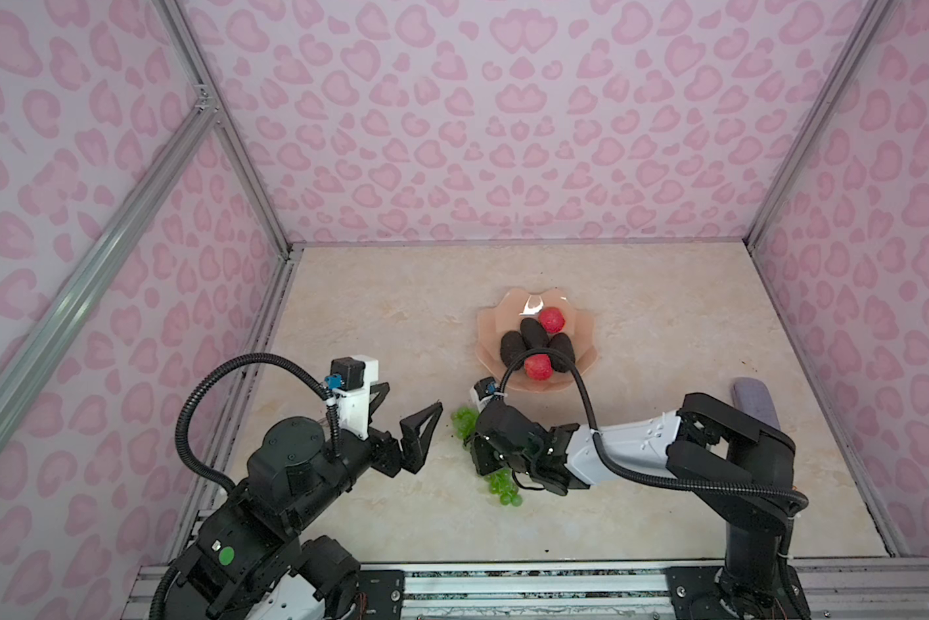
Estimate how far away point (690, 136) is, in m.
1.050
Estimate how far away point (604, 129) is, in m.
1.037
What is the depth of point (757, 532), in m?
0.495
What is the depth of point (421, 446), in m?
0.605
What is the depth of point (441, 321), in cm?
108.9
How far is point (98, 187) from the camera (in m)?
0.710
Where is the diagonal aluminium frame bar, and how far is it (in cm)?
(200, 109), 92.1 cm
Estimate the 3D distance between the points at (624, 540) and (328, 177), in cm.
93.8
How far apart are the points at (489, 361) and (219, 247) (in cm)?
60.8
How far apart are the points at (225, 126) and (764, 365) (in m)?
1.196
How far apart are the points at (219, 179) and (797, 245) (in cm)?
125.9
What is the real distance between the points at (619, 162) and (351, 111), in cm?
58.3
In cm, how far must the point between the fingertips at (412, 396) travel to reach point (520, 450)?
17.0
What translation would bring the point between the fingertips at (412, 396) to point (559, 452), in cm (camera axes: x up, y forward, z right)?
-7.5, -0.2, 19.8
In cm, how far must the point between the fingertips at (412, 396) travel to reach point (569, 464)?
22.4
